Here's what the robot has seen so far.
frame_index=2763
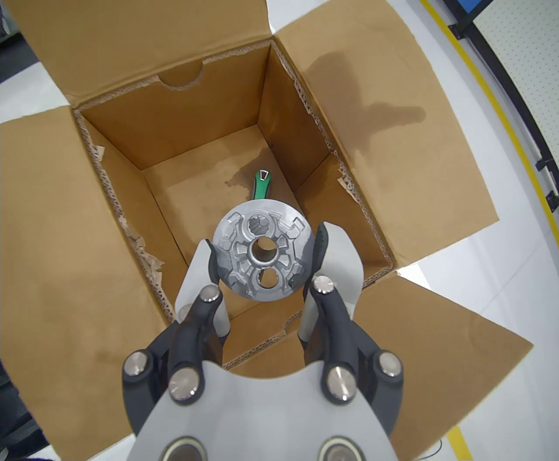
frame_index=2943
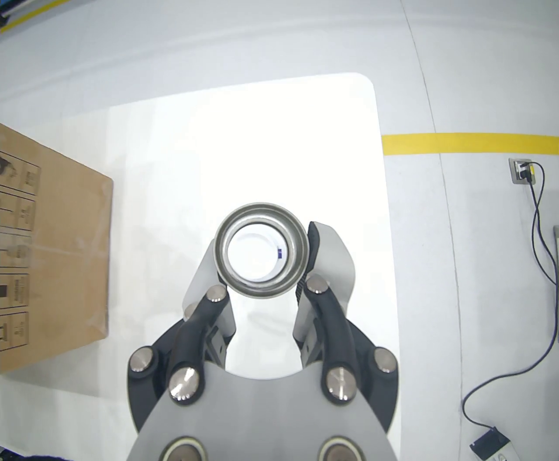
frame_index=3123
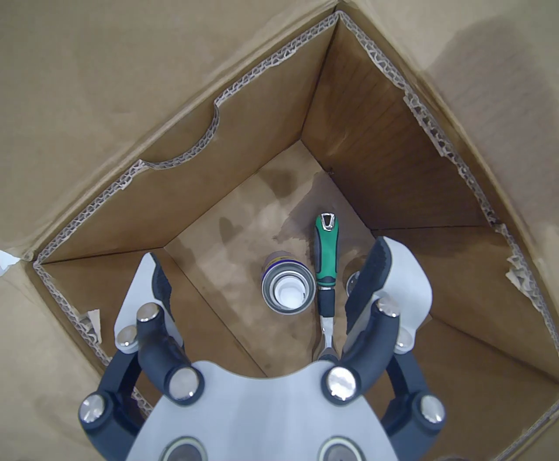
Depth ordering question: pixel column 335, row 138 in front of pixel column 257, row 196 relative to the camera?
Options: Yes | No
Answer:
Yes
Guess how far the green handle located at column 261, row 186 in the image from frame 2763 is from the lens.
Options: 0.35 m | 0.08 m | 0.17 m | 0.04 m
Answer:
0.35 m
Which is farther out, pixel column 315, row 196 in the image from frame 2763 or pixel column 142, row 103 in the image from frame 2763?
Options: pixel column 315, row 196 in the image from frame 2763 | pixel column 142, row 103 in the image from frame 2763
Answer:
pixel column 315, row 196 in the image from frame 2763
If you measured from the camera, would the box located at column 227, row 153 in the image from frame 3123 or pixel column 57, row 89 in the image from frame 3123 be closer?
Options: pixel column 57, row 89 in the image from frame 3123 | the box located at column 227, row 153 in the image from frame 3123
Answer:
pixel column 57, row 89 in the image from frame 3123
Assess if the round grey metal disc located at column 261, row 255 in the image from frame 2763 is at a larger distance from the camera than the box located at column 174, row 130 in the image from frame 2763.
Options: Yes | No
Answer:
No
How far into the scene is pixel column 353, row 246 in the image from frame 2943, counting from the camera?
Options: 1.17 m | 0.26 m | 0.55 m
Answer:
0.26 m
